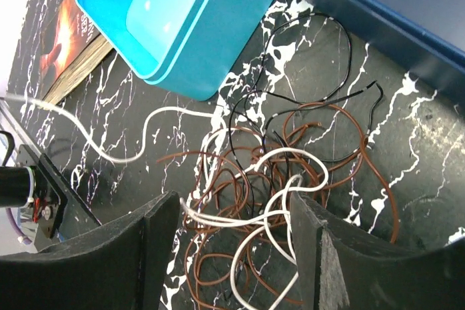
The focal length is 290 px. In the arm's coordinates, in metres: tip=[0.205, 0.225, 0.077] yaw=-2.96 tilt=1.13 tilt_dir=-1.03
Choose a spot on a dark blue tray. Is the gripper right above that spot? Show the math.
Dark blue tray: pixel (432, 48)
Where the gripper would land: (290, 198)
Gap right in the image: about 0.092 m
Gap up in the image: about 0.055 m
Image right, in the arm's axes = (cos(yaw), sin(yaw)) = (cos(-2.96), sin(-2.96)) = (-0.984, -0.181)
Image up, in the arm's axes = (-sin(yaw), cos(yaw)) = (0.181, -0.984)
Move = gap right * image right + gap up * image up = 0.092 * (-0.984, -0.181) + 0.055 * (0.181, -0.984) = (-0.081, -0.071) m
Goal = tip + move = (0.205, 0.225) + (-0.081, -0.071) = (0.124, 0.154) m
Length of the move = sqrt((-0.081)^2 + (-0.071)^2) = 0.108 m
Lined up (within 0.02 m)? 0.108 >= 0.02, so no
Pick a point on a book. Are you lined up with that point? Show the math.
Book: pixel (75, 47)
Where the gripper would land: (290, 198)
Gap right in the image: about -0.299 m
Gap up in the image: about 0.203 m
Image right, in the arm's axes = (cos(yaw), sin(yaw)) = (cos(-2.96), sin(-2.96)) = (-0.984, -0.181)
Image up, in the arm's axes = (-sin(yaw), cos(yaw)) = (0.181, -0.984)
Move = gap right * image right + gap up * image up = -0.299 * (-0.984, -0.181) + 0.203 * (0.181, -0.984) = (0.331, -0.146) m
Goal = tip + move = (0.205, 0.225) + (0.331, -0.146) = (0.536, 0.079) m
Length of the move = sqrt(0.331^2 + (-0.146)^2) = 0.362 m
Lined up (within 0.02 m)? 0.362 >= 0.02, so no
